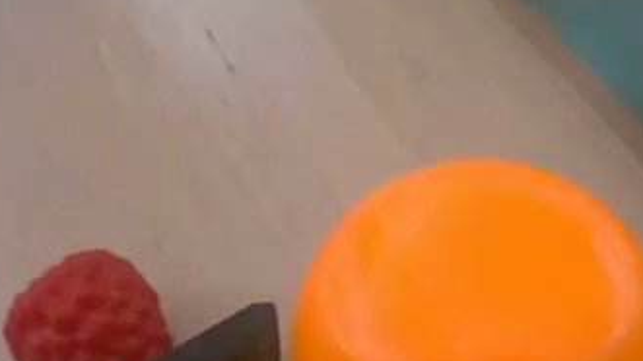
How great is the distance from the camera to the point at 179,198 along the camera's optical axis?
0.15 metres

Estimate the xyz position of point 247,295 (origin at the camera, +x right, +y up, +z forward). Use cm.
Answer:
(-1.4, -2.3, 12.8)

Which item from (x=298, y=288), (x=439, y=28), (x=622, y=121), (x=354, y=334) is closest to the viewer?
(x=354, y=334)

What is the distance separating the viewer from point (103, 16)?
19.3 centimetres

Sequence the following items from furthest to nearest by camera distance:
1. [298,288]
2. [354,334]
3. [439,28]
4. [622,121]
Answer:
[439,28], [622,121], [298,288], [354,334]

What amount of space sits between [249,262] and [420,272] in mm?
60

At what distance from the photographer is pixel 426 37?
17.4 centimetres

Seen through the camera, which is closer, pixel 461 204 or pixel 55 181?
pixel 461 204

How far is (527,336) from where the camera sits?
0.237 ft

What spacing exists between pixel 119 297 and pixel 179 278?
0.02 m

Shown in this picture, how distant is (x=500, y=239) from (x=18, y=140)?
0.416 ft

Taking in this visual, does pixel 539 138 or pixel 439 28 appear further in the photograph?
pixel 439 28

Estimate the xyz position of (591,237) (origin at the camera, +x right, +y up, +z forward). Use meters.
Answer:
(0.037, -0.008, 0.081)

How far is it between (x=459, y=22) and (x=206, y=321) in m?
0.11

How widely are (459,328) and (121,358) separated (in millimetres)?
60

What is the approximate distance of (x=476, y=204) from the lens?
0.283ft

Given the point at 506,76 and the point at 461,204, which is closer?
the point at 461,204

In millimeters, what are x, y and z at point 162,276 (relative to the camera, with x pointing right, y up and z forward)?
(-32, -20, 133)

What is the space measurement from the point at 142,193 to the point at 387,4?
8.8cm

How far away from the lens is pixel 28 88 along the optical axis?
0.573 ft

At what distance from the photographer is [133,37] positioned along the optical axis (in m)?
0.18

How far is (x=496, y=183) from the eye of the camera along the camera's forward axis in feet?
0.29

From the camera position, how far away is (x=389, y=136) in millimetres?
152
